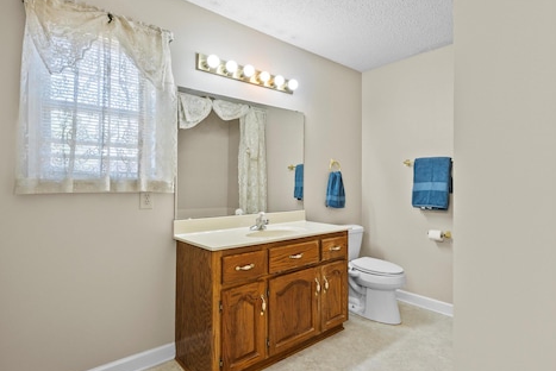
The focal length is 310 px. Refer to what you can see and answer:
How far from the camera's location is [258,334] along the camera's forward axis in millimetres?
1973

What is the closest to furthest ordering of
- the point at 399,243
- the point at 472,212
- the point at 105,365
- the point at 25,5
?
the point at 472,212 < the point at 25,5 < the point at 105,365 < the point at 399,243

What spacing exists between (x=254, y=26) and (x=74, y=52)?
1314mm

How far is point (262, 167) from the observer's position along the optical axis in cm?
264

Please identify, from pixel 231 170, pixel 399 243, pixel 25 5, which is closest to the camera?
pixel 25 5

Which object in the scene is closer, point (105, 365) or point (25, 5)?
point (25, 5)

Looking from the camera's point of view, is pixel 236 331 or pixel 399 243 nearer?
pixel 236 331

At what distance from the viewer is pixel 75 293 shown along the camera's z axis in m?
1.81

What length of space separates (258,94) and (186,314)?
173cm

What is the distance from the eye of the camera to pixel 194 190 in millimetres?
2267

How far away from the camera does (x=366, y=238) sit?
11.3 ft

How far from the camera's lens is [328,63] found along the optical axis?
3137 millimetres

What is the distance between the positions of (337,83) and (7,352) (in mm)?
3175

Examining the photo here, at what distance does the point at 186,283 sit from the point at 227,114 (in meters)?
1.25

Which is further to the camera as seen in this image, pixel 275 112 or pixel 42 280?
pixel 275 112

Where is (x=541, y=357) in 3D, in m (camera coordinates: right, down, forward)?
(0.62, 0.40, 0.74)

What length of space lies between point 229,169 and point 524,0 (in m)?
1.98

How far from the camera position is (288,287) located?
2.12 m

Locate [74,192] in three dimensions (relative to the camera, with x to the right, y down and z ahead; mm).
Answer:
(-1124, 33, 1770)

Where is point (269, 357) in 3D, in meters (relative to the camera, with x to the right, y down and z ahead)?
(-0.05, 1.09, 2.05)

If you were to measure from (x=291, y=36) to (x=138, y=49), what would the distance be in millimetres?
1279

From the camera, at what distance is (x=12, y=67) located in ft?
5.32

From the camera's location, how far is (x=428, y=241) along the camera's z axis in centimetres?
297
